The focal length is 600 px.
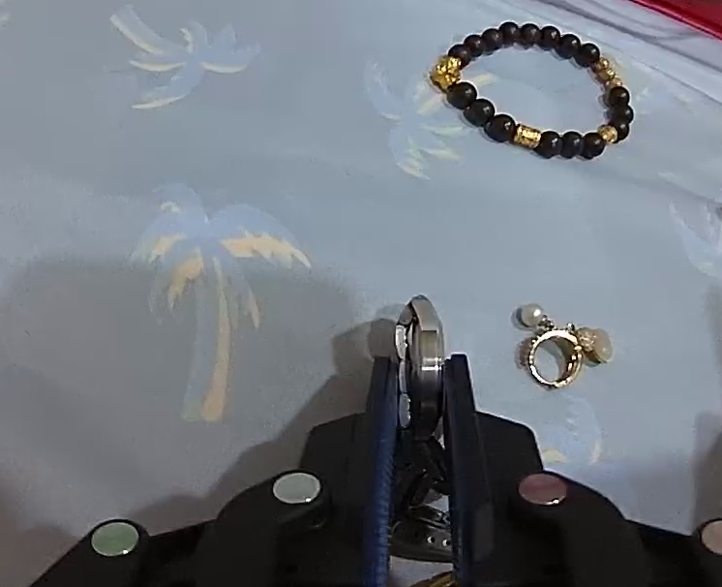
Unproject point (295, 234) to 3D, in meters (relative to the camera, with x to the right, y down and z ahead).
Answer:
(-0.016, -0.014, 0.147)

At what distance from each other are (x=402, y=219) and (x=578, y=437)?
7.2 centimetres

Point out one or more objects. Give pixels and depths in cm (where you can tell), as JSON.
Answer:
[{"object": "silver watch", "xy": [423, 350], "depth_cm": 11.7}, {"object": "pearl ring", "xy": [559, 350]}, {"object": "black bead bracelet", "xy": [534, 97]}]

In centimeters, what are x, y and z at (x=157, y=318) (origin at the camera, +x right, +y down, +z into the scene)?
(-4.7, 0.6, 13.2)

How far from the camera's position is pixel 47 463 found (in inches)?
4.46

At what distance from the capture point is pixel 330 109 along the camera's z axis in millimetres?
166

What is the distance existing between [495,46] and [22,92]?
0.155m

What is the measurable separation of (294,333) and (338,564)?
0.069m

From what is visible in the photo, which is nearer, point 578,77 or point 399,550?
point 399,550

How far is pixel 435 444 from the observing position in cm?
11.9

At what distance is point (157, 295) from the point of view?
134 millimetres

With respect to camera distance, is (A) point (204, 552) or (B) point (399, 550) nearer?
(A) point (204, 552)

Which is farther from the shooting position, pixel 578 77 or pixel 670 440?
pixel 578 77

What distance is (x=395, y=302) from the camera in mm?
144

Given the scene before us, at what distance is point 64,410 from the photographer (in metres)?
0.119

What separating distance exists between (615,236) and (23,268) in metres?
0.162

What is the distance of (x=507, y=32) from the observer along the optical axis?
0.187 metres

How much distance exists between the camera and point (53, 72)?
6.14 inches
